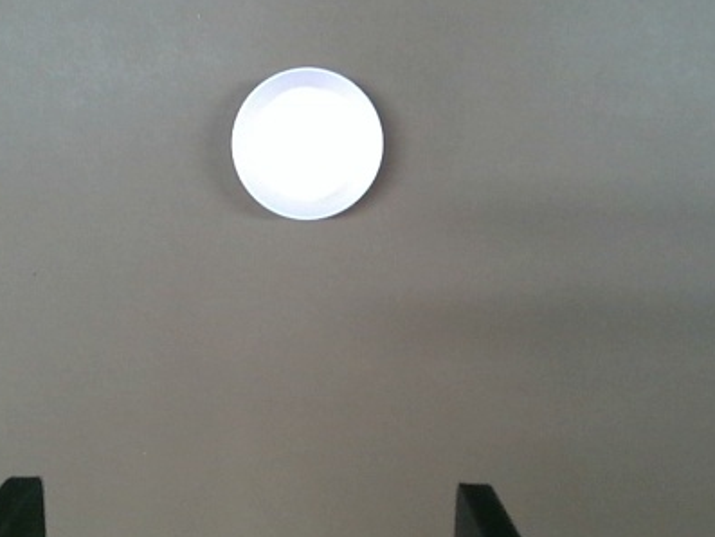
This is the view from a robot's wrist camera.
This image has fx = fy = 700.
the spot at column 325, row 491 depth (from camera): 0.663 m.
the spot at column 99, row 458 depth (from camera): 0.648 m.
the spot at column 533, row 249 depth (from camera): 0.625 m.
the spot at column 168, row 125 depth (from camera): 0.589 m.
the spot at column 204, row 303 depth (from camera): 0.622 m.
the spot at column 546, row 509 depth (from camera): 0.675 m.
